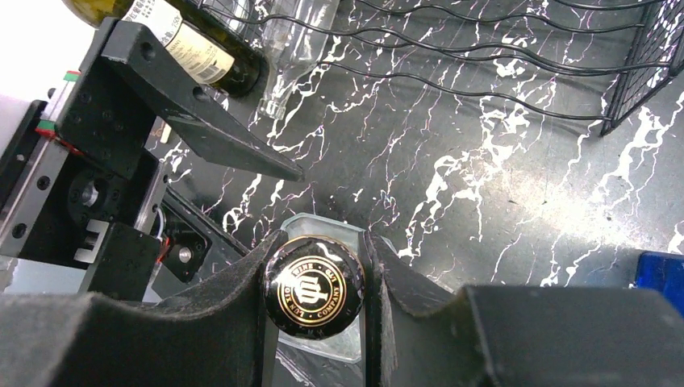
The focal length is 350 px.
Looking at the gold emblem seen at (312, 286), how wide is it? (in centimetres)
That'd be about 1.9 cm.
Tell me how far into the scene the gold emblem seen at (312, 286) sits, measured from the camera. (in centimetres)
9.6 cm from the camera.
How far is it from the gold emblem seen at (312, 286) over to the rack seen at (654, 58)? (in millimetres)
It's about 375 mm.
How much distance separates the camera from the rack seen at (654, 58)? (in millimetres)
Approximately 300 mm.
